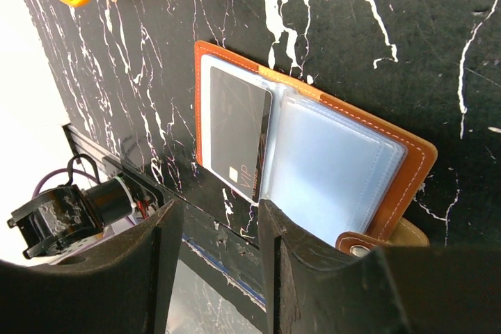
Which direction, left or right, aligns the end effector with the card holder located at (343, 166)? Answer: right
how much left or right till im lined up with the grey credit card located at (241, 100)
Report lengths in millimeters. Answer: 13 mm to the right
So how far away from us is the grey credit card in this picture in millimeters? Answer: 185 mm
The card holder located at (343, 166): how far in front of the fingers, along the direction the hand points in millimeters? Answer: 13 mm
